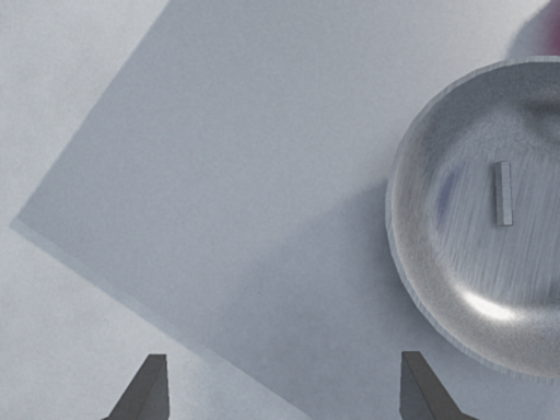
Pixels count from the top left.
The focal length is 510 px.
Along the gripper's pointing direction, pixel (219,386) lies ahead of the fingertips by 10 centimeters.
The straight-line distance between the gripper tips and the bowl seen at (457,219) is 16 centimeters.
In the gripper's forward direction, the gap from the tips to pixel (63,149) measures 16 centimeters.
